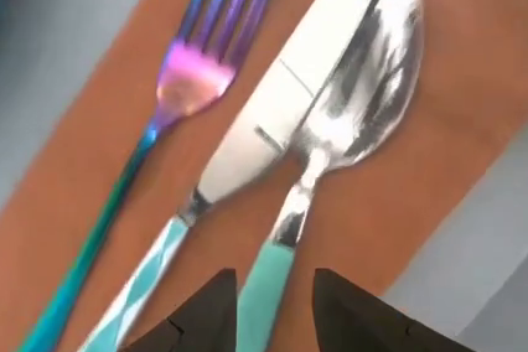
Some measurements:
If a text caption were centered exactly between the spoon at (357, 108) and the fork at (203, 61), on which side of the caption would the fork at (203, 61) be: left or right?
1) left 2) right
1)
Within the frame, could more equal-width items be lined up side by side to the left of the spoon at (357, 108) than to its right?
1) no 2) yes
2)
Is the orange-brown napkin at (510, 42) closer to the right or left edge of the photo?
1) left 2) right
2)
